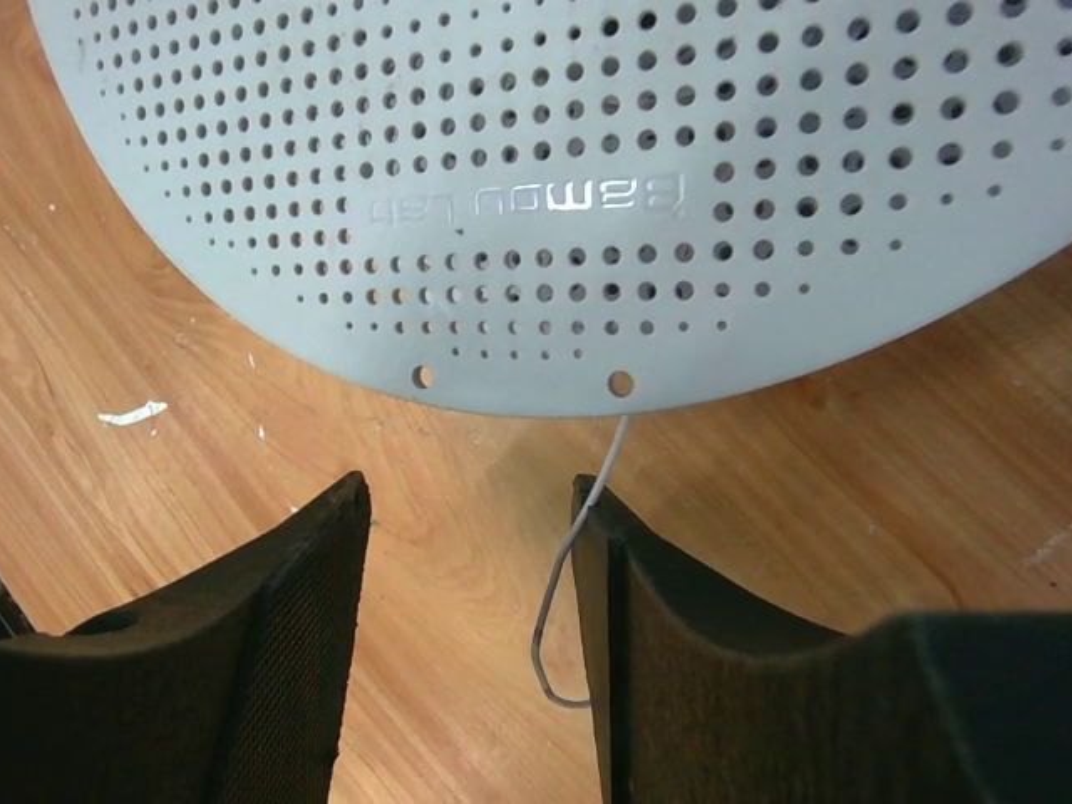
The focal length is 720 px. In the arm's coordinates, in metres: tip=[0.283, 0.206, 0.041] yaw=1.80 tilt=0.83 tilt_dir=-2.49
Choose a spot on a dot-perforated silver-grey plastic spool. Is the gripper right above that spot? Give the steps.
Dot-perforated silver-grey plastic spool: at (550, 208)
Spot straight below the gripper: (527, 463)
Error right in the image ≈ 0.031 m
Error up in the image ≈ 0.050 m
Image right, in the arm's axes = (cos(yaw), sin(yaw)) = (cos(1.80), sin(1.80)) = (-0.227, 0.974)
Image up, in the arm's axes = (-sin(yaw), cos(yaw)) = (-0.974, -0.227)
Move = error right × image right + error up × image up = 0.031 × (-0.227, 0.974) + 0.050 × (-0.974, -0.227) = (-0.056, 0.019) m
New position = tip + move = (0.283, 0.206) + (-0.056, 0.019) = (0.227, 0.225) m
Length of the move = √((-0.056)² + 0.019²) = 0.059 m
Lined up (within 0.02 m)? 0.059 ≥ 0.02, so no
